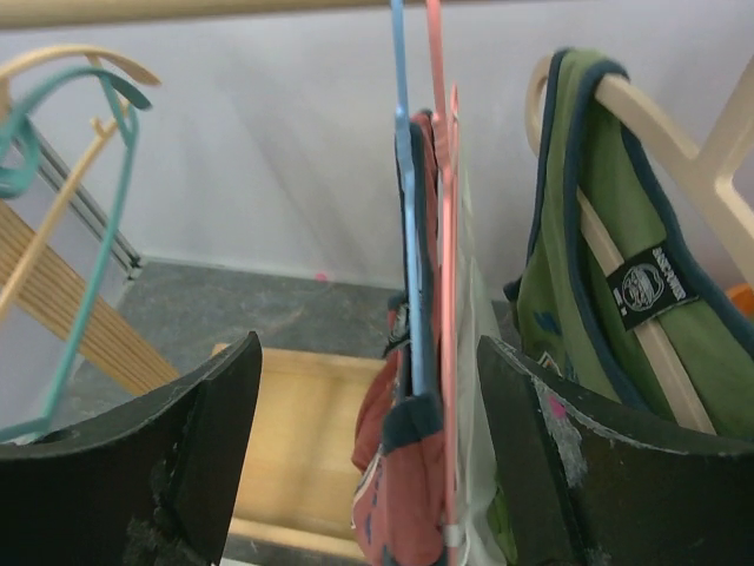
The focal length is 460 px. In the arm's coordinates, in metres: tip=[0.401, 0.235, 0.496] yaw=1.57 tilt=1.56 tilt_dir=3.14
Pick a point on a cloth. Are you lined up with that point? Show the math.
Cloth: at (569, 313)
Spot straight below the gripper: below the image
Offset right in the image ≈ 0.125 m
Offset up in the image ≈ 0.119 m
Image right, in the arm's axes = (cos(yaw), sin(yaw)) = (cos(1.57), sin(1.57)) = (0.001, 1.000)
Image up, in the arm's axes = (-sin(yaw), cos(yaw)) = (-1.000, 0.001)
Move = offset right × image right + offset up × image up = 0.125 × (0.001, 1.000) + 0.119 × (-1.000, 0.001) = (-0.119, 0.125) m
Target = tip + move = (0.401, 0.235) + (-0.119, 0.125) = (0.282, 0.360) m
Length of the move = √((-0.119)² + 0.125²) = 0.173 m
Lined up (within 0.02 m)? 0.173 ≥ 0.02, so no
